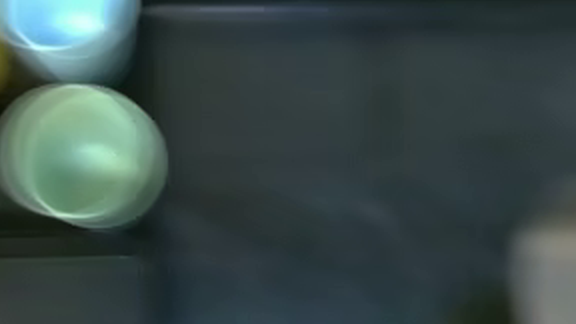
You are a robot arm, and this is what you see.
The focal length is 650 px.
[request] Estimate how far from the lens the spot at pixel x=251, y=105 is. Measure in millimeters. Just the number.
[reply] 453
[request] the spot at pixel x=519, y=97 further than 360 mm from cam
[reply] Yes.
[request] Range to the spot at pixel x=333, y=321? Measure in millimeters. Just the number.
[reply] 427
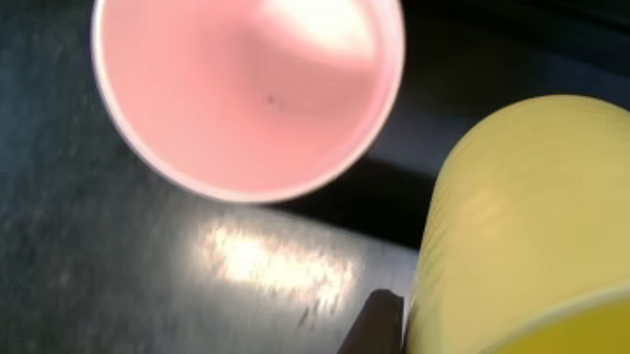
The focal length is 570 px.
[request] Estimate how far from the lens the spot at pixel x=60, y=305 is. Measure in millimeters. Just the number.
[reply] 250
[request] the spot at pixel x=16, y=123 further than 100 mm from cam
[reply] Yes.
[request] Range to the spot at pixel x=320, y=256? Measure in millimeters. Just the number.
[reply] 233
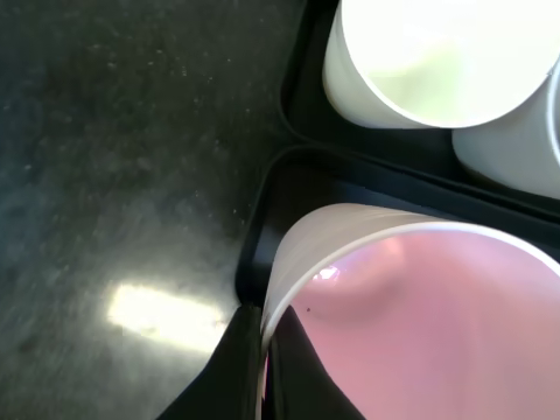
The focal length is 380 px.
[request] Estimate how far from the lens the spot at pixel x=513, y=375 is. Measure in millimeters. Just the number.
[reply] 101
[request] the spot at pixel x=235, y=204 further than 400 mm from cam
[reply] No.
[request] Range to the spot at pixel x=261, y=279? Measure in millimeters. Just the number.
[reply] 213
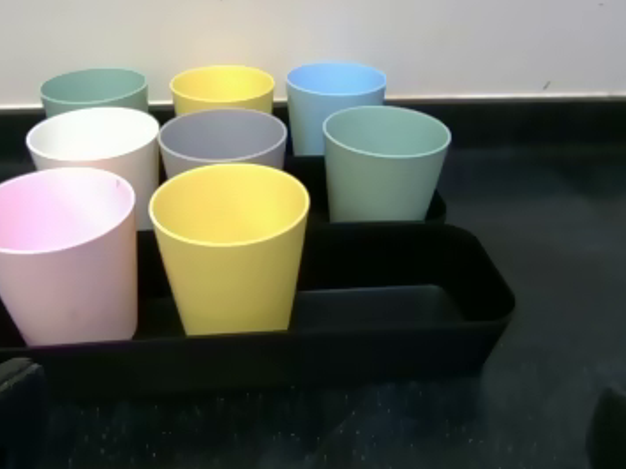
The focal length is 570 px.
[request] Estimate how far from the lens the spot at pixel x=533, y=411 is. Measure in millimeters. Just the number.
[reply] 281
[request] the spot at pixel x=411, y=164 further than 590 mm from cam
[reply] No.
[request] Range to the spot at pixel x=358, y=208? Measure in millimeters. Just the number.
[reply] 342
